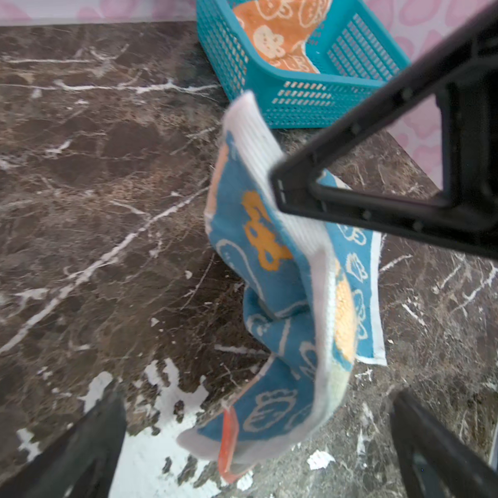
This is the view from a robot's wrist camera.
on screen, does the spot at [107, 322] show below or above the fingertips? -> Above.
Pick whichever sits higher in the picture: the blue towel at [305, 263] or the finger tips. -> The blue towel at [305, 263].
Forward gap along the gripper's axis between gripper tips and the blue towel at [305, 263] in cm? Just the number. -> 3.7
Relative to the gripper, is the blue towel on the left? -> Nope.
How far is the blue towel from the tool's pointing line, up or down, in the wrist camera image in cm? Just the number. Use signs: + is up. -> 3.2
